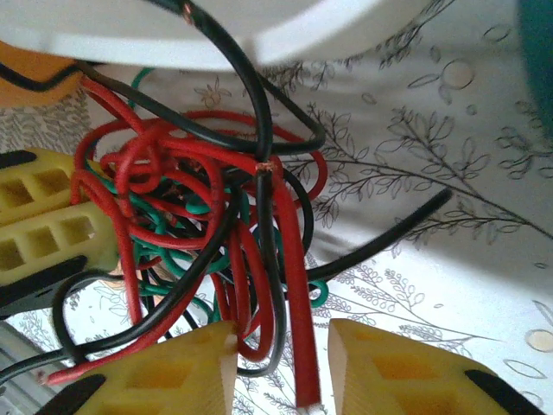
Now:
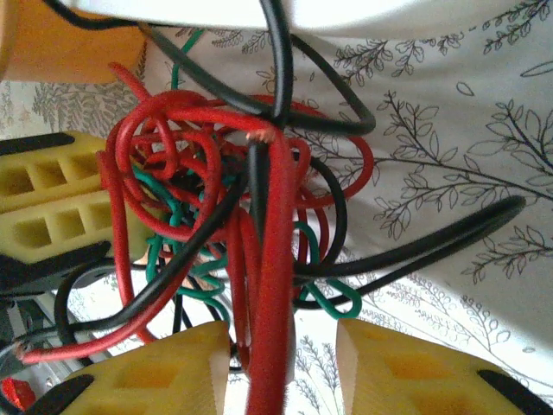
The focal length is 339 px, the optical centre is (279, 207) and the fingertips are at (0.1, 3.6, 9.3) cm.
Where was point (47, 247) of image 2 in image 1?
[20, 268]
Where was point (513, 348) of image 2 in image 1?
[427, 306]
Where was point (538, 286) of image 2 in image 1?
[439, 254]
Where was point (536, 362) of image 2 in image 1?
[445, 314]
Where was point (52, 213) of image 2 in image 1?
[21, 233]
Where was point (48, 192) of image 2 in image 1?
[15, 212]
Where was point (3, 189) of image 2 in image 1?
out of view
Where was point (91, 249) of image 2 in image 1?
[65, 265]
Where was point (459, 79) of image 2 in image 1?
[363, 90]
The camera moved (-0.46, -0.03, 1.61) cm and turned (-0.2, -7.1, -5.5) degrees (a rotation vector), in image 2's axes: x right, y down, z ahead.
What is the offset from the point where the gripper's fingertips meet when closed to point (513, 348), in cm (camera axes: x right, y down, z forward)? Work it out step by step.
In image 1: (427, 306)
Lens distortion: small
With the camera's turn undone = (427, 306) rotated by (0.2, 7.1, 5.5) degrees = (469, 328)
Shift in x = 469 - 513 = -44 px
Pixels from centre = 469 - 279 = 190 px
Depth = (focal length * move right - pixels from centre * move ahead) / shift = (339 * (-0.46) - 190 * 1.61) / (-44) = (-155.94 - 305.9) / (-44) = -461.84 / (-44) = 10.5 cm
Right of the camera ≈ 7.4 cm
Down from the camera ≈ 4.5 cm
From the fingertips = (right, down, depth) - fingertips = (7.4, 4.5, 10.5) - (0.1, 3.6, 9.3) = (7.3, 0.9, 1.2) cm
Would the fingertips close on that exact spot? no
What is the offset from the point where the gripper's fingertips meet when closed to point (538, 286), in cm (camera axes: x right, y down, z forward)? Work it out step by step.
In image 1: (439, 254)
Lens distortion: small
With the camera's turn undone = (439, 254) rotated by (0.2, 7.1, 5.5) degrees = (488, 274)
Shift in x = 488 - 538 = -50 px
Pixels from centre = 488 - 279 = 209 px
Depth = (focal length * move right - pixels from centre * move ahead) / shift = (339 * (-0.46) - 209 * 1.61) / (-50) = (-155.94 - 336.49) / (-50) = -492.43 / (-50) = 9.8 cm
Right of the camera ≈ 7.7 cm
Down from the camera ≈ 2.3 cm
From the fingertips = (right, down, depth) - fingertips = (7.7, 2.3, 9.8) - (0.1, 3.6, 9.3) = (7.6, -1.3, 0.5) cm
Would the fingertips close on that exact spot? no
